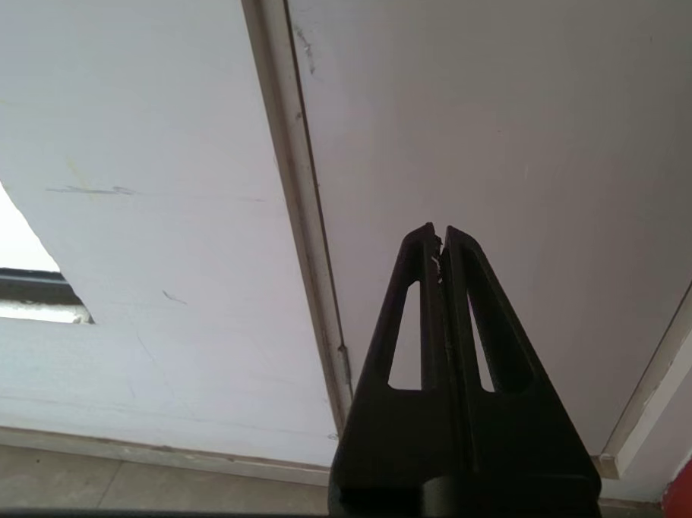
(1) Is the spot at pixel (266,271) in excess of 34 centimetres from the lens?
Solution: Yep.
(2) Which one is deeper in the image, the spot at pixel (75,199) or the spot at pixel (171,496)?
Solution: The spot at pixel (171,496).
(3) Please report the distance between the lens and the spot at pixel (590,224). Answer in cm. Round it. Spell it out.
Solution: Fifty-nine centimetres.
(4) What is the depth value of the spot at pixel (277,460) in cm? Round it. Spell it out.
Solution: One hundred sixteen centimetres.
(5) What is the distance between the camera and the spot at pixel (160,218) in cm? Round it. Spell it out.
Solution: Sixty-nine centimetres.
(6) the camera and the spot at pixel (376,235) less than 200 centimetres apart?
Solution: Yep.
